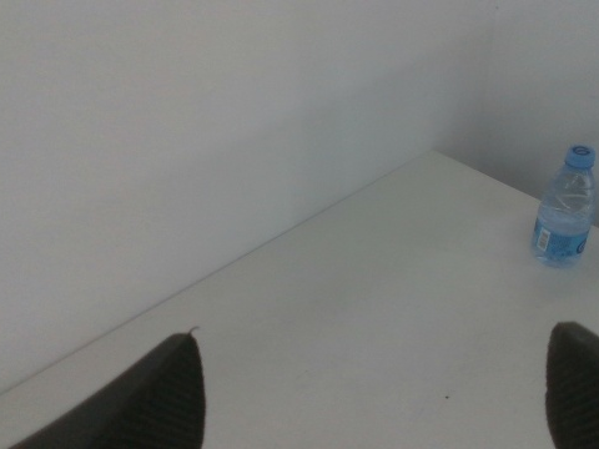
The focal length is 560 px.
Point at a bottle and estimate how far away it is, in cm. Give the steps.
Pixel: (564, 218)
Edge pixels: (551, 264), (586, 147)
Apparent size = sqrt((586 - 551)^2 + (264 - 147)^2) = 122 px
Real size ≈ 14.7 cm
Depth = focal length * real size / apparent size = 560 * 14.7 / 122 = 67.5 cm
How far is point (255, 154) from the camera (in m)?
0.670
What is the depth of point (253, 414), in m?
0.552
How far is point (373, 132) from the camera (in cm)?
81.2
